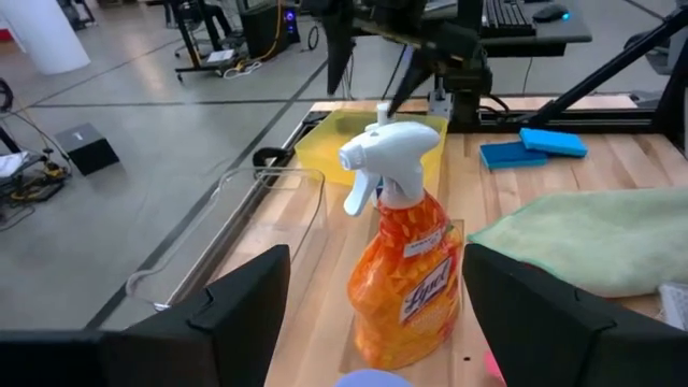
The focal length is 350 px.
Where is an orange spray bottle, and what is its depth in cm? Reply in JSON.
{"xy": [402, 289], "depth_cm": 30.7}
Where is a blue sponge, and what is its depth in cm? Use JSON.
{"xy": [555, 143], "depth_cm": 62.9}
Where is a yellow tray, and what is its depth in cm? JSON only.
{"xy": [345, 123], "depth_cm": 79.5}
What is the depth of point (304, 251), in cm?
53.1
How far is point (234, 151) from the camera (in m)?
2.703
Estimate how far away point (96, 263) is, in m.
1.875
